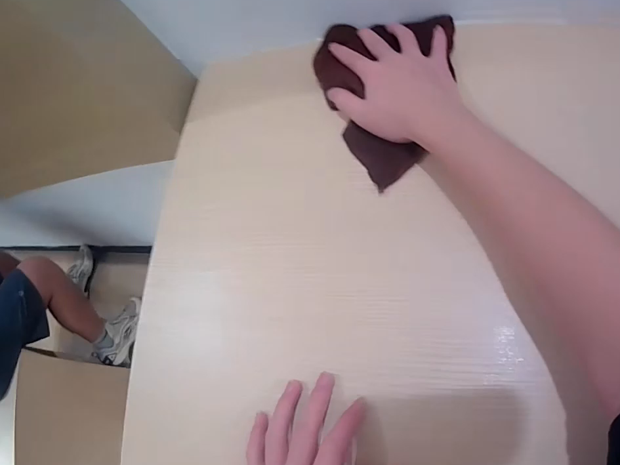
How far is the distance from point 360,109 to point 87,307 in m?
1.156

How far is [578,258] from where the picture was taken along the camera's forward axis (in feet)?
0.563

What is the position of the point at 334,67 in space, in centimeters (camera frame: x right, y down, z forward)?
(2.4, -15.9, 36.7)

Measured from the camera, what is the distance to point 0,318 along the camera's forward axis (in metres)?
0.778

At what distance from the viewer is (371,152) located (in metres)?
0.337

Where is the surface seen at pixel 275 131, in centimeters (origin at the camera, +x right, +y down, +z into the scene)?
(-3.3, -9.7, 38.1)

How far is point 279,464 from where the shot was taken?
250 millimetres

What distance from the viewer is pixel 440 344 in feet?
0.897

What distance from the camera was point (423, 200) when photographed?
0.311 metres

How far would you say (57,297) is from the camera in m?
0.962

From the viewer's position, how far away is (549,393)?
0.229 m

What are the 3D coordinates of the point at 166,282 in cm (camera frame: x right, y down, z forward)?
(-13.7, 4.7, 36.4)

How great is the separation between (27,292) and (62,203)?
0.567 m

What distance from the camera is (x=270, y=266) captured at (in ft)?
1.103
